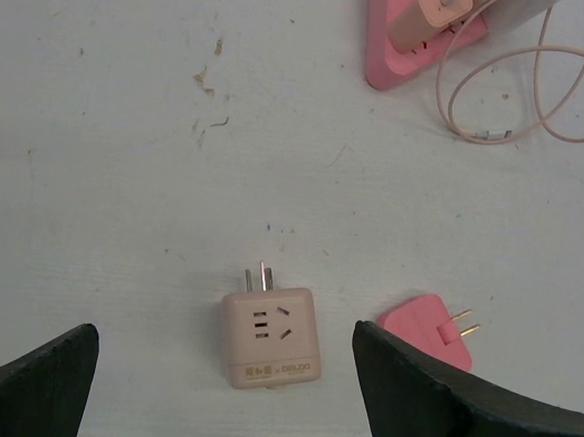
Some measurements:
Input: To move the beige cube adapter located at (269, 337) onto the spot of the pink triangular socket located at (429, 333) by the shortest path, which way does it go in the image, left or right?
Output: Right.
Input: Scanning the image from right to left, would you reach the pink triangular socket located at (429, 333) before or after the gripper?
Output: Before.
